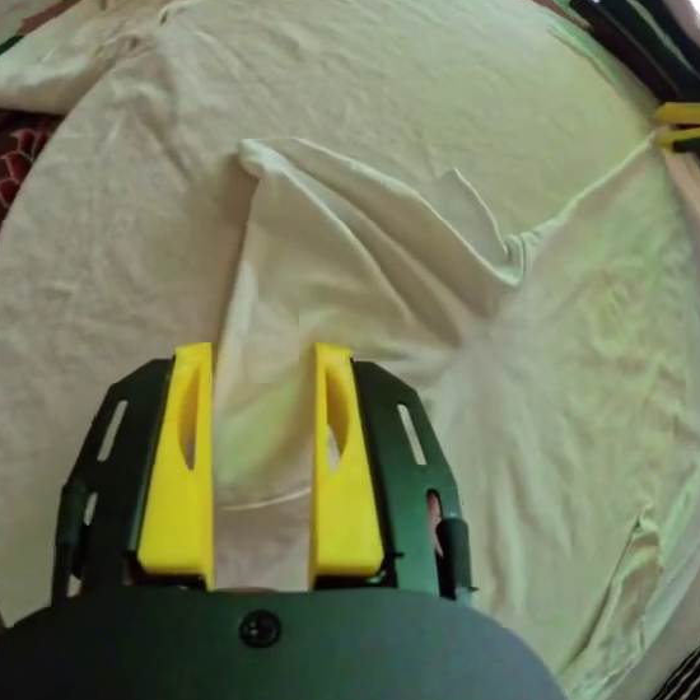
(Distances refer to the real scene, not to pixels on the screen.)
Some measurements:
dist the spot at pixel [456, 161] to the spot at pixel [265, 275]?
From the spot at pixel [456, 161] to the spot at pixel [265, 275] it is 14.9 centimetres.
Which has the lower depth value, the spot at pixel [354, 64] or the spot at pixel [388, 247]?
Of the spot at pixel [388, 247] and the spot at pixel [354, 64], the one nearer the lens is the spot at pixel [388, 247].
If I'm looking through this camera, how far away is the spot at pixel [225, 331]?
The estimated depth of the spot at pixel [225, 331] from the camera is 15.8 centimetres.
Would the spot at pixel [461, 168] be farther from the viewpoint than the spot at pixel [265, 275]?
yep
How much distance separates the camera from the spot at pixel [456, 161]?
The depth of the spot at pixel [456, 161] is 21.6 centimetres.
